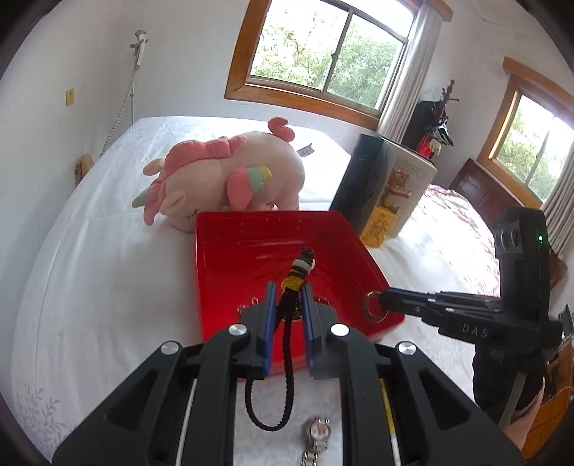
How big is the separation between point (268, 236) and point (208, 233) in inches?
4.15

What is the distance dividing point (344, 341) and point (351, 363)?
0.011 m

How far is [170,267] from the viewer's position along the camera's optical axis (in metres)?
0.302

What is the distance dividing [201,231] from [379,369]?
315 millimetres

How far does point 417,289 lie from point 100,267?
58.9 centimetres

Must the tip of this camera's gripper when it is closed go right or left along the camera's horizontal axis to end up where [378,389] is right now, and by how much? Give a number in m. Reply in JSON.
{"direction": "right", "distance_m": 0.027}

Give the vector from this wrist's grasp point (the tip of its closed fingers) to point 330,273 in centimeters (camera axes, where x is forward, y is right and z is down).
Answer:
(24.2, 7.4, 3.1)

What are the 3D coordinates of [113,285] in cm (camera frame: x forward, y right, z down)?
(24.6, -26.0, 7.5)

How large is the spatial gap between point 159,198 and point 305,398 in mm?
334

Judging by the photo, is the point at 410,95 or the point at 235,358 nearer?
the point at 235,358

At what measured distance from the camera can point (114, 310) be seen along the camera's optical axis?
0.729 ft

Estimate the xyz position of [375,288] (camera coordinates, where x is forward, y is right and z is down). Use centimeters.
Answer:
(31.5, 13.4, 8.1)

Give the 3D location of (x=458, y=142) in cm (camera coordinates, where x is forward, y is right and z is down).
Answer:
(187.0, 203.9, -111.6)

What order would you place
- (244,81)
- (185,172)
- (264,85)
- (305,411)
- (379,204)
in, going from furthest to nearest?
(264,85) → (244,81) → (379,204) → (185,172) → (305,411)

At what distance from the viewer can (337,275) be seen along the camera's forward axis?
37.4 cm

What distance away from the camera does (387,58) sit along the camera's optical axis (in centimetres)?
148.7

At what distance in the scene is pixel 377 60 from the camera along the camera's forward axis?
59.00 inches

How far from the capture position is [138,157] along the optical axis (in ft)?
1.684

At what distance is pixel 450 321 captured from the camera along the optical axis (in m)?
0.111

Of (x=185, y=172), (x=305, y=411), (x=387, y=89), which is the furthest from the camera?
(x=387, y=89)

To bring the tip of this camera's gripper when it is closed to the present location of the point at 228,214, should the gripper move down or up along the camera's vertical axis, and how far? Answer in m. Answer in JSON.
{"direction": "up", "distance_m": 0.067}

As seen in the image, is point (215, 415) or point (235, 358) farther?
point (235, 358)

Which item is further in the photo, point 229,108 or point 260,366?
point 229,108

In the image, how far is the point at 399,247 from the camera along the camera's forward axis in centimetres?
48.3

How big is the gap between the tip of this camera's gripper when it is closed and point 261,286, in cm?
20.0

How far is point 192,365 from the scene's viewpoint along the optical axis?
6.3cm

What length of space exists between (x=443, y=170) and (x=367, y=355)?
115.51 inches
